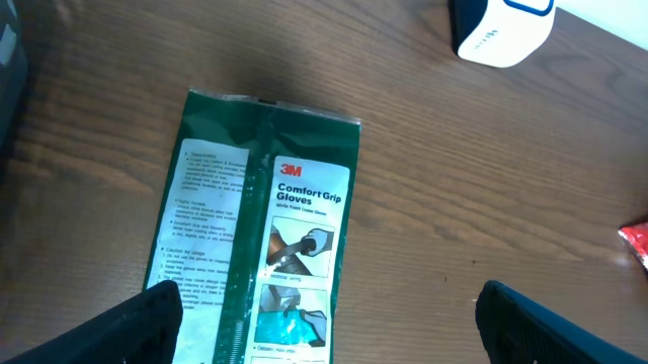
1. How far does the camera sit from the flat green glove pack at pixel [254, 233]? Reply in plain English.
About 23.2 centimeters.
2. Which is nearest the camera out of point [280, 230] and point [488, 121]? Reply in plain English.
Point [280, 230], it seems.
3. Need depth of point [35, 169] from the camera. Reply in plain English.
The camera is 21.2 centimeters from point [35, 169].
